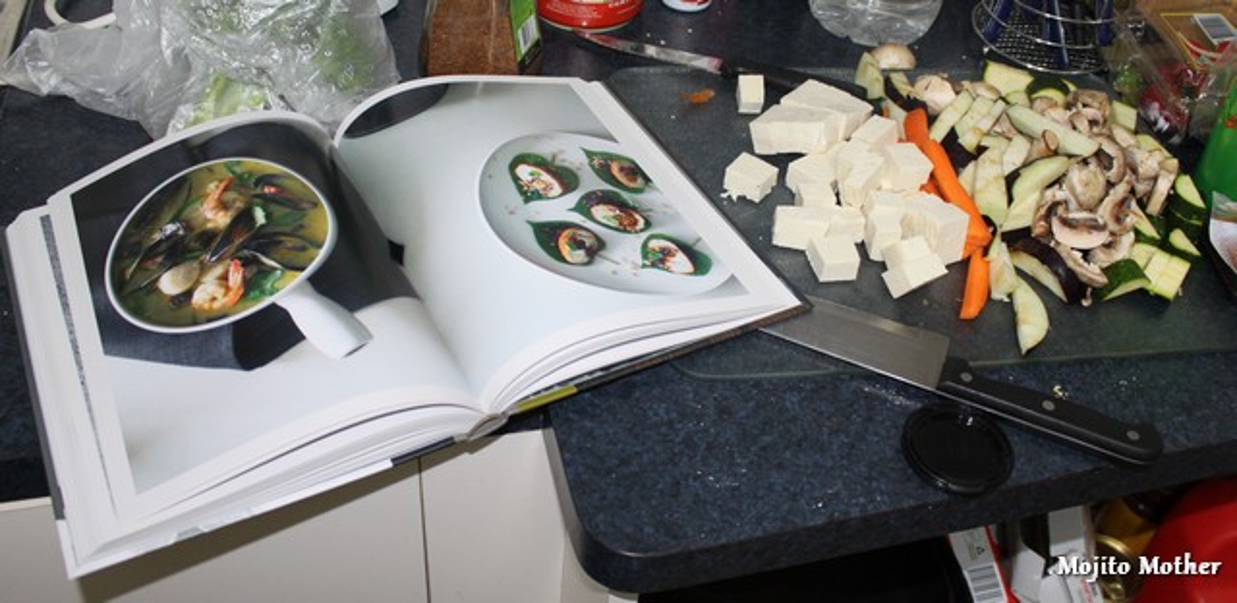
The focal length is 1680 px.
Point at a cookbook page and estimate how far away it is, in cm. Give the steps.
Location: (546, 225)
Endpoints: (345, 132), (789, 306)
Size in pixels = √((789 - 345)² + (306 - 132)²) = 477 px
Real size ≈ 29.1 cm
Depth = focal length · real size / size in pixels = 1680 · 29.1 / 477 = 102.5 cm
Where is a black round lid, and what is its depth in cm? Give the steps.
Location: (957, 449)
Endpoints: (903, 426), (1009, 472)
Size in pixels = √((1009 - 903)² + (472 - 426)²) = 116 px
Real size ≈ 6.7 cm
Depth = focal length · real size / size in pixels = 1680 · 6.7 / 116 = 97.0 cm
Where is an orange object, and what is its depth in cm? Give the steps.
Location: (948, 178)
Endpoints: (911, 111), (984, 246)
Size in pixels = √((984 - 911)² + (246 - 111)²) = 153 px
Real size ≈ 10.1 cm
Depth = focal length · real size / size in pixels = 1680 · 10.1 / 153 = 110.9 cm
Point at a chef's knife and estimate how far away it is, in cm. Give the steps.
Location: (961, 379)
Endpoints: (772, 325), (1158, 453)
Size in pixels = √((1158 - 772)² + (453 - 325)²) = 407 px
Real size ≈ 24.2 cm
Depth = focal length · real size / size in pixels = 1680 · 24.2 / 407 = 99.9 cm
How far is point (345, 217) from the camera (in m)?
1.005
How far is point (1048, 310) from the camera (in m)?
1.055
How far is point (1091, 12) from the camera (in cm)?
130.7
